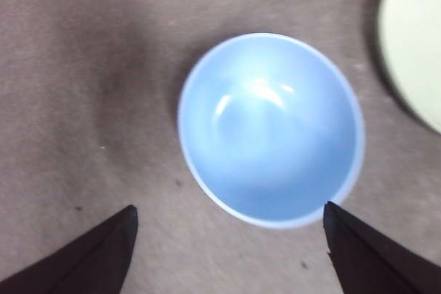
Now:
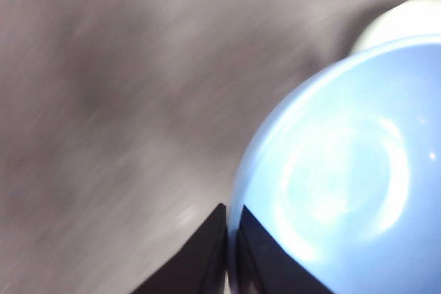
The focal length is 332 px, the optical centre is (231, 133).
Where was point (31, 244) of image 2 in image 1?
[124, 120]
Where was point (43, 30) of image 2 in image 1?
out of view
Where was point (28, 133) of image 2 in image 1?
[123, 33]
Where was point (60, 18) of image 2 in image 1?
out of view
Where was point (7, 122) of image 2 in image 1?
[107, 23]
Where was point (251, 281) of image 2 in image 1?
on the gripper
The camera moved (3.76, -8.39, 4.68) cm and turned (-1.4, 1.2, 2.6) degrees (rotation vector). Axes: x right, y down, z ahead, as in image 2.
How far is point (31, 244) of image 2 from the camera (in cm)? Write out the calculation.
In image 1: (124, 120)
Lens distortion: small
Without the rotation = (124, 120) rotated by (1.4, -1.2, -2.6) degrees = (115, 117)
Disparity in y = 117 − 244 = -127 px
Pixels from centre = 117 − 133 = -16 px
Depth = (focal length × move down − pixels from centre × move ahead) ÷ disparity = (332 × (-8.39) − (-16) × 4.68) ÷ (-127) = (-2785.48 − (-74.88)) ÷ (-127) = -2710.6 ÷ (-127) = 21.3 cm
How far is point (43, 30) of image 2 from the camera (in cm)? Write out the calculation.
In image 1: out of view, so can't triangulate
Depth by eye ≈ 23.4 cm
